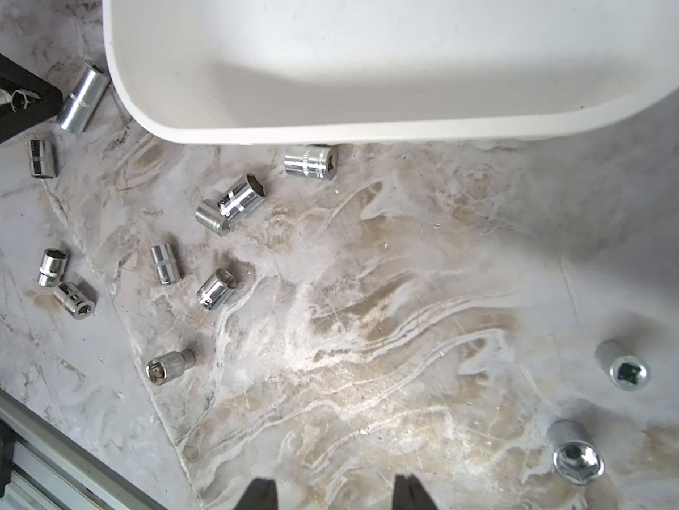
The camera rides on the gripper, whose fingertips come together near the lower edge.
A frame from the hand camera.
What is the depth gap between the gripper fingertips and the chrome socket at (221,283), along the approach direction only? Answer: around 0.146 meters
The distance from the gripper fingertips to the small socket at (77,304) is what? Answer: around 0.275 meters
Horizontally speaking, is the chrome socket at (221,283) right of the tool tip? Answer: no
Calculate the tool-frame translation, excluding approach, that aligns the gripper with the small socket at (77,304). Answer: left 0.196 meters, then down 0.055 meters
